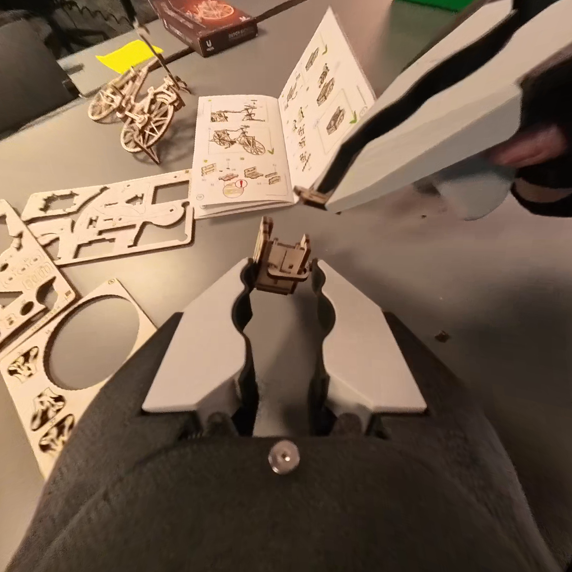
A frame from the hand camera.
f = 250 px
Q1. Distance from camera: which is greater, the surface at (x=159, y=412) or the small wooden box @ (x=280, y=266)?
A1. the small wooden box @ (x=280, y=266)

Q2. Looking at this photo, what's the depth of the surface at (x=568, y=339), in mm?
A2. approx. 143mm

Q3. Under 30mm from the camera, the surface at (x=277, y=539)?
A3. no

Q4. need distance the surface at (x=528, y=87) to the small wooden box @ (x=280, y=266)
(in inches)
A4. approx. 4.2in

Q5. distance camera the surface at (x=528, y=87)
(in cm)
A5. approx. 7.0cm

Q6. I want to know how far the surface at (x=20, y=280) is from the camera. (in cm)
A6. approx. 20.2cm

